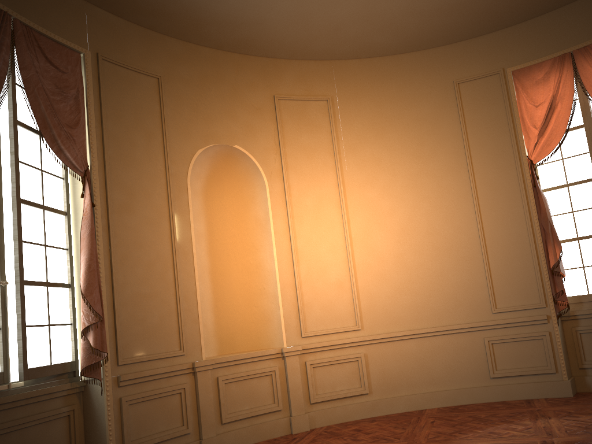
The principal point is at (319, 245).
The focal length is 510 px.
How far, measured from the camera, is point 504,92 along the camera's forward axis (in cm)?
600

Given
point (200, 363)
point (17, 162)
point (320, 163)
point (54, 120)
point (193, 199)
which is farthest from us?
point (320, 163)

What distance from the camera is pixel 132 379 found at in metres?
4.37

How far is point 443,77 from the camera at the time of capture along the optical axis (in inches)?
247

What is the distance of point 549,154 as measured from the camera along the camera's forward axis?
5.77 metres

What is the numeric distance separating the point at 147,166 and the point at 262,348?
2.30 meters

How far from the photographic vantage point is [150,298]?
4.69 metres

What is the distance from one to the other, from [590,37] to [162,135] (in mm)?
4685

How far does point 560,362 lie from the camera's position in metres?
5.56

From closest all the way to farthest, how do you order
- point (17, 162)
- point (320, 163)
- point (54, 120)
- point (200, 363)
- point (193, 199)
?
point (17, 162)
point (54, 120)
point (200, 363)
point (193, 199)
point (320, 163)

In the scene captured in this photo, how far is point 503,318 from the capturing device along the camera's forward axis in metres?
5.81

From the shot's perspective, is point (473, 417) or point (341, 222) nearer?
point (473, 417)

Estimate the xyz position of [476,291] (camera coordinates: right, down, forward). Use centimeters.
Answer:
(180, 52, 591)

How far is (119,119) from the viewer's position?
4768 millimetres

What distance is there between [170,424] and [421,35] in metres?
4.99

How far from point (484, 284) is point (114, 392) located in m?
4.03

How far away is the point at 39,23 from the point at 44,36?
0.31 ft

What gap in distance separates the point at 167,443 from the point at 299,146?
11.3 feet

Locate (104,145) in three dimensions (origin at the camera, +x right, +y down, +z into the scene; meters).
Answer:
(-1.91, -0.89, 4.55)

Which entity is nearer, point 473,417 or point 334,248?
point 473,417

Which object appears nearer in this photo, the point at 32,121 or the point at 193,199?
the point at 32,121

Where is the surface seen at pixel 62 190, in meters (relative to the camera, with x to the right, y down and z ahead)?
(-2.21, -0.47, 4.40)

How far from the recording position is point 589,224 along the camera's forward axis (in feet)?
18.7
